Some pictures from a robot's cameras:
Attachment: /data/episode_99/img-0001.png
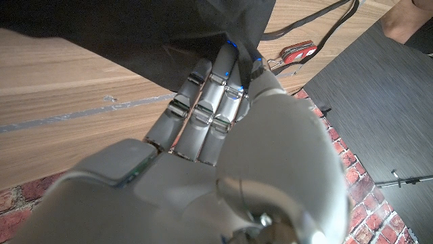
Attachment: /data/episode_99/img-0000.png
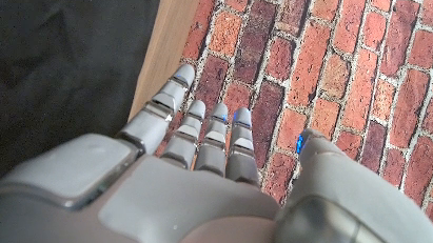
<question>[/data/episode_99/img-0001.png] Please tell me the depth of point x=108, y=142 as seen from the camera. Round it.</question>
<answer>42 cm</answer>
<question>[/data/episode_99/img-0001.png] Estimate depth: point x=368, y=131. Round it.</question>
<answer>150 cm</answer>
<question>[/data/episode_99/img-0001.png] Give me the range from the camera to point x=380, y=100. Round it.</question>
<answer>139 cm</answer>
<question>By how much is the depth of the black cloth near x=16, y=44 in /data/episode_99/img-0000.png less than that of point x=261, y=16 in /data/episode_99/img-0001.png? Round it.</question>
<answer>11 cm</answer>
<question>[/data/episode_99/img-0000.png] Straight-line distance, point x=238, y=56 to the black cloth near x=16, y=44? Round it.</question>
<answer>44 cm</answer>
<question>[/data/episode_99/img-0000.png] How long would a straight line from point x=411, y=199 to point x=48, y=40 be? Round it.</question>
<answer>74 cm</answer>
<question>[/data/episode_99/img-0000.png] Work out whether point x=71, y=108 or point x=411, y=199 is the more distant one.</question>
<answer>point x=411, y=199</answer>
